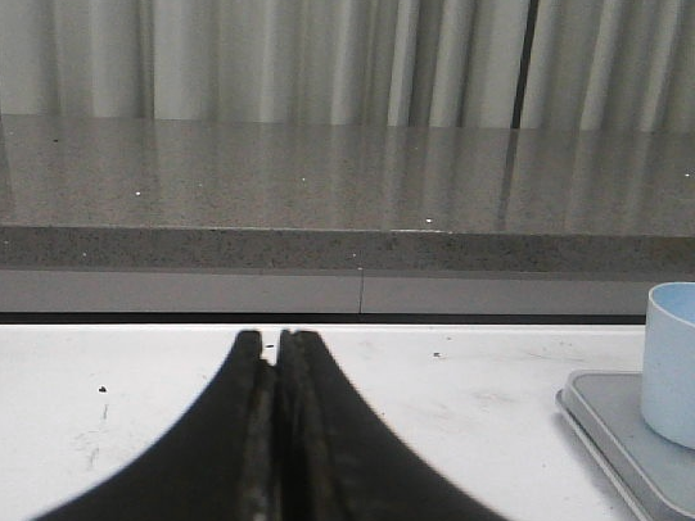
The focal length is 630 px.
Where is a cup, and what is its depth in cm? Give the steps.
Pixel: (667, 385)
Opposite edges: (668, 284), (668, 438)
Apparent size = 438 − 284 = 154 px
True size ≈ 9.5 cm
Depth = focal length × true size / apparent size = 630 × 9.5 / 154 = 38.9 cm
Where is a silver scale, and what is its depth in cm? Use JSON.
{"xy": [650, 469], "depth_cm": 36.4}
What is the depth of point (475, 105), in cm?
122.7
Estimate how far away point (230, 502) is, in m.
0.06
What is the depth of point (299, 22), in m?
1.17
